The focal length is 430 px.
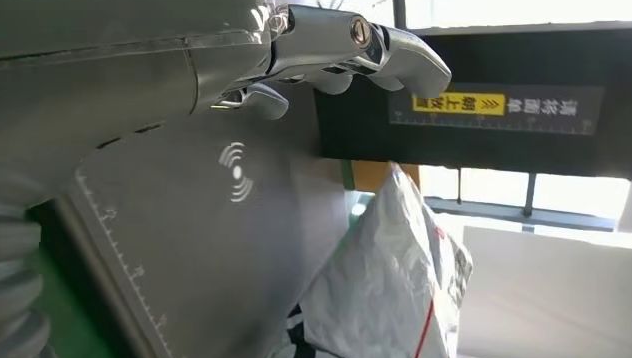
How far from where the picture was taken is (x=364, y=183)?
633 mm

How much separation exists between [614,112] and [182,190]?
1.155 ft

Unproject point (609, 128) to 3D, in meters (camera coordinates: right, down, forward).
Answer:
(0.251, -0.043, 0.356)

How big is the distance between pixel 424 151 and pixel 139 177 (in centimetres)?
28.3

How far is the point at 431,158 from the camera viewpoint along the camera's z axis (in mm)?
445

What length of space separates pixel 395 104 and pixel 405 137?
37 millimetres

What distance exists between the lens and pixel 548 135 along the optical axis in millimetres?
382

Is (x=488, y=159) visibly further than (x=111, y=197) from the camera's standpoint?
Yes

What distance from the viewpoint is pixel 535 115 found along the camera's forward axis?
0.379 m

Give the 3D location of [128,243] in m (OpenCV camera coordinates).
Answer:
(-0.115, 0.040, 0.270)

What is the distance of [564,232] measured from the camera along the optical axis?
252.1 cm

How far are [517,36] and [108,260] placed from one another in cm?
35.1

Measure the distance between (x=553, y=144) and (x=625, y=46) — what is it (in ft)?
0.314

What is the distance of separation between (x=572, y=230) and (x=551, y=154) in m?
2.517

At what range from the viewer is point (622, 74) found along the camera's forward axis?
1.098 ft

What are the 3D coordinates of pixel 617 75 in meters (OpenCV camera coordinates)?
(0.243, -0.083, 0.336)

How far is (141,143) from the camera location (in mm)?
270

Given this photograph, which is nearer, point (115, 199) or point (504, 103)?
point (115, 199)

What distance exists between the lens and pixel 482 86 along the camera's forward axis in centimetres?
38.9

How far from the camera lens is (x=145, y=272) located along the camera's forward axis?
0.284 m

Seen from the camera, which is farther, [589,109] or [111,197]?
[589,109]
